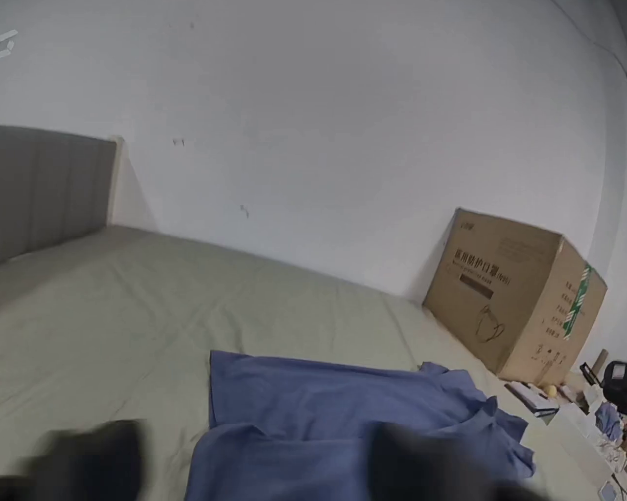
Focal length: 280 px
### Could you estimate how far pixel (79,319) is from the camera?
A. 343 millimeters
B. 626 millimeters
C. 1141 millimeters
A. 343 millimeters

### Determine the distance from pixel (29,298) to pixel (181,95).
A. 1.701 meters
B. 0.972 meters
B. 0.972 meters

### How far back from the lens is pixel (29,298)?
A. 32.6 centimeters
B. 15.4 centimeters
A. 32.6 centimeters

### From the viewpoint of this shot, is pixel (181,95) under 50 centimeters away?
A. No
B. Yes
A. No

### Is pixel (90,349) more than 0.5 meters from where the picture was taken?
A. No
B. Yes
A. No

